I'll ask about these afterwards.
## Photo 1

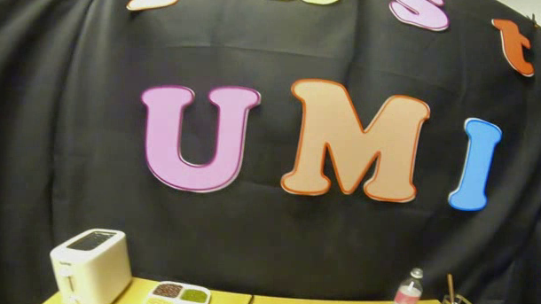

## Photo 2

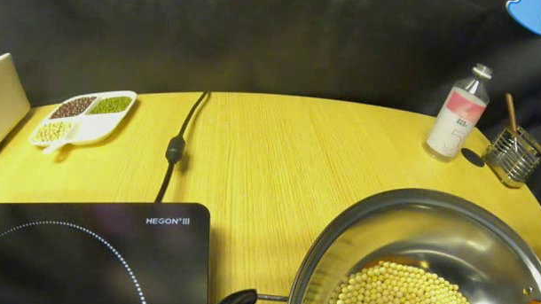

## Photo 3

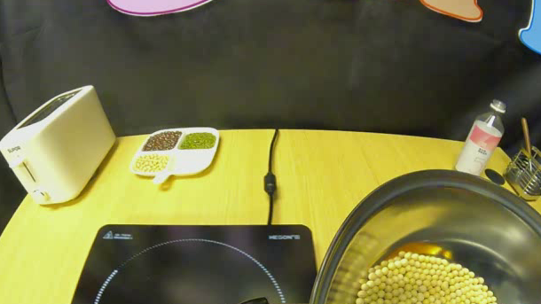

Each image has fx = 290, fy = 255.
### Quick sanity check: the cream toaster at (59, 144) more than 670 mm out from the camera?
no

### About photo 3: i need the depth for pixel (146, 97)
approx. 534 mm

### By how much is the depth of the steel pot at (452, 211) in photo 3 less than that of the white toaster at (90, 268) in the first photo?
261 mm

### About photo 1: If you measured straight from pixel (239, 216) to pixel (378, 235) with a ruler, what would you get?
approx. 364 mm

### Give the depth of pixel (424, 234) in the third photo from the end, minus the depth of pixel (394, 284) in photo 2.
476 mm

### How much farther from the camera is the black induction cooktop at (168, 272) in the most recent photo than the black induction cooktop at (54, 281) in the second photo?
114 mm

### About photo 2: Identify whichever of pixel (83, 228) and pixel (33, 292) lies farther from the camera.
pixel (83, 228)

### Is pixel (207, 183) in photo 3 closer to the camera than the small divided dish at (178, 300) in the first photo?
yes

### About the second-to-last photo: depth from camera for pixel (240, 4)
approx. 373 mm

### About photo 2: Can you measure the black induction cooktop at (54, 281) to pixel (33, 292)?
approx. 21 mm

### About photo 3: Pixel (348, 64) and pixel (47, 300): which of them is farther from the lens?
pixel (348, 64)

